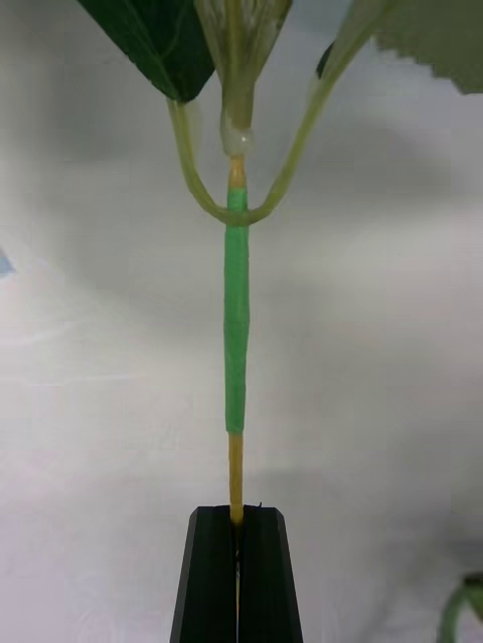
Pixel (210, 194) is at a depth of 12 centimetres.
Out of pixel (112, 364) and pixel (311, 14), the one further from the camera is pixel (112, 364).
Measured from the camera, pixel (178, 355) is 13 centimetres away.
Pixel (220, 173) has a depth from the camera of 11 centimetres.
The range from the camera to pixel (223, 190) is 12 centimetres.
